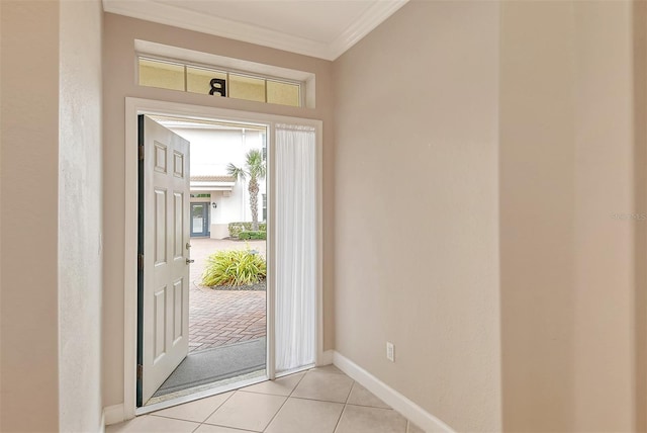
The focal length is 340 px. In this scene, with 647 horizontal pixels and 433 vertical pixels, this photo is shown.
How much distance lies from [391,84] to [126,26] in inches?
73.3

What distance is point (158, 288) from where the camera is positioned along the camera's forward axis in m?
2.69

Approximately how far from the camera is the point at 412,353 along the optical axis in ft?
7.39

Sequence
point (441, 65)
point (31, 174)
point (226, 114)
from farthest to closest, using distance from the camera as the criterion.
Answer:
point (226, 114) > point (441, 65) > point (31, 174)

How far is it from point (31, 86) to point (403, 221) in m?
1.97

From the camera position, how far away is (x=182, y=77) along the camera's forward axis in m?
2.67

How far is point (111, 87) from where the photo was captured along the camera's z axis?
229 centimetres

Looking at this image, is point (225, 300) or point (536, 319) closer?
point (536, 319)

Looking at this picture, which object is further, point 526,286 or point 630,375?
point 526,286

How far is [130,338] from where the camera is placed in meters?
2.33

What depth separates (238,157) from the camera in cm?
1094

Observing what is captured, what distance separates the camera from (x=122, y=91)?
7.61 ft

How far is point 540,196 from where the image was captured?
1008 mm

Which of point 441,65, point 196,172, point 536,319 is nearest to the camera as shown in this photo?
point 536,319

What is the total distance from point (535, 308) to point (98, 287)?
6.96 ft

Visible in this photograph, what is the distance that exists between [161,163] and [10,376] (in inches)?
85.0

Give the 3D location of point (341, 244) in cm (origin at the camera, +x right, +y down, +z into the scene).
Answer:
(16, 25, 303)

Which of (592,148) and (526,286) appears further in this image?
(526,286)

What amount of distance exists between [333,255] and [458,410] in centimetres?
155

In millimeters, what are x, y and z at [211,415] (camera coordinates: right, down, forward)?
(-766, 1362, 2352)

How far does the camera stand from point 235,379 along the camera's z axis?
2873 millimetres

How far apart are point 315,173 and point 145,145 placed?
1.35 m

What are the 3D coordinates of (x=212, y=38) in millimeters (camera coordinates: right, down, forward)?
(-847, -1358, 2625)
